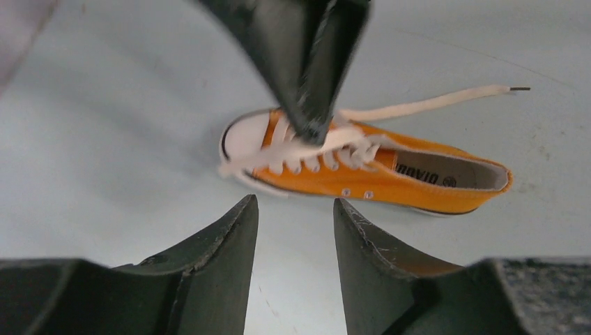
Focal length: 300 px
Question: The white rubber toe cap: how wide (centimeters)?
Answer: Roughly 4.5 centimetres.

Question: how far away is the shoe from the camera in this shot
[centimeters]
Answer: The camera is 24.0 centimetres from the shoe.

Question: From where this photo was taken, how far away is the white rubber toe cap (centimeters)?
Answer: I'd estimate 28.5 centimetres.

